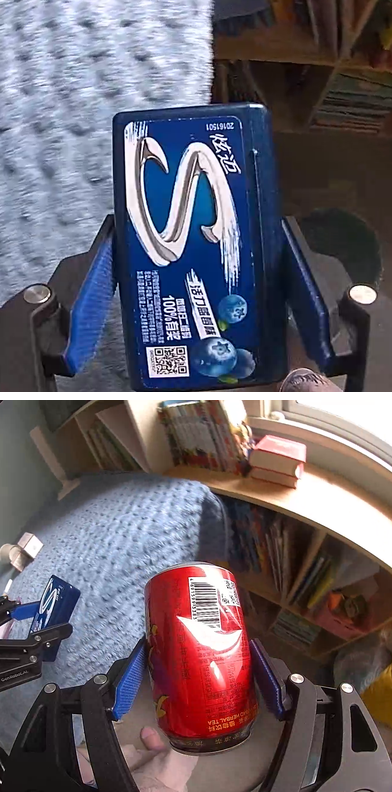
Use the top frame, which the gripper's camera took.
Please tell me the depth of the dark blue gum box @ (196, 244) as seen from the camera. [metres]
around 0.103 m
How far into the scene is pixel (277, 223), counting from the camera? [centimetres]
around 10.4 cm
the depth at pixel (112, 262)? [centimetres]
around 10.7 cm
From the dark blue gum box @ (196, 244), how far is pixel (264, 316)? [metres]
around 0.029 m
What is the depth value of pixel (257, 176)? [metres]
around 0.104 m
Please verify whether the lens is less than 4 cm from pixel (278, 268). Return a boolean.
false
